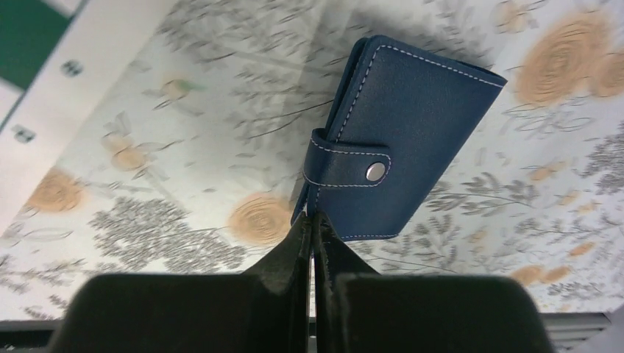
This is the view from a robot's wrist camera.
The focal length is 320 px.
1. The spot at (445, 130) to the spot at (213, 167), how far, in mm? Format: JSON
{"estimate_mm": 113}
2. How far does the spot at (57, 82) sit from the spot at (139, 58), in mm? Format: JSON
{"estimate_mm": 31}
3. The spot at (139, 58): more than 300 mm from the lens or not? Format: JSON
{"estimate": false}
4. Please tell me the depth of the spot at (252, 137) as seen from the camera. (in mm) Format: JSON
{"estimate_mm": 148}
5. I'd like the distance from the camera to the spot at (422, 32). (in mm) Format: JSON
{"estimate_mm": 132}
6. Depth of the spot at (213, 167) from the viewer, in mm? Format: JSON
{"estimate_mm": 154}
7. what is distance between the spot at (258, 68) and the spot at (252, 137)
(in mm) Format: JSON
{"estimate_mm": 33}
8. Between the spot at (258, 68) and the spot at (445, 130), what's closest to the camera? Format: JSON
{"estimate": "spot at (258, 68)"}
